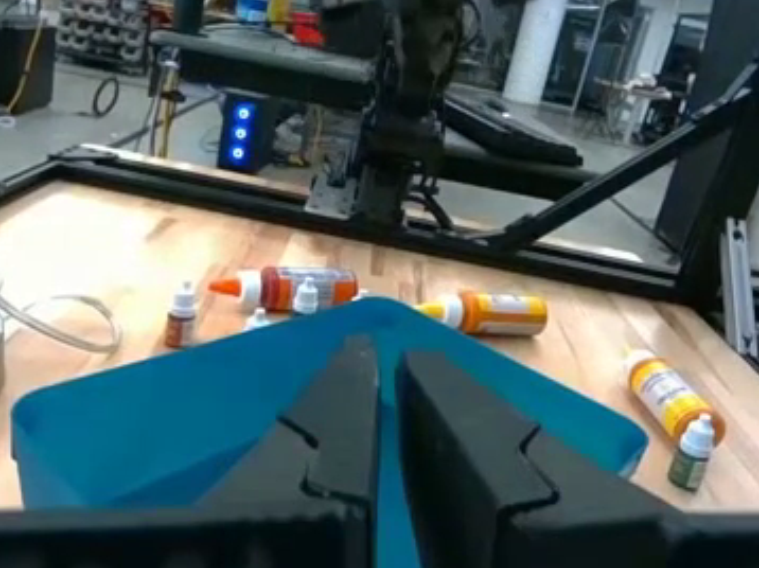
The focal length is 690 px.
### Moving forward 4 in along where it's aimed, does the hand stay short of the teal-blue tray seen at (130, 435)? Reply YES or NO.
YES

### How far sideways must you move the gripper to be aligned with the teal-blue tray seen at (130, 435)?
left 0.109 m

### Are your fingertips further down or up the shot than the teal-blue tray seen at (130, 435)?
up

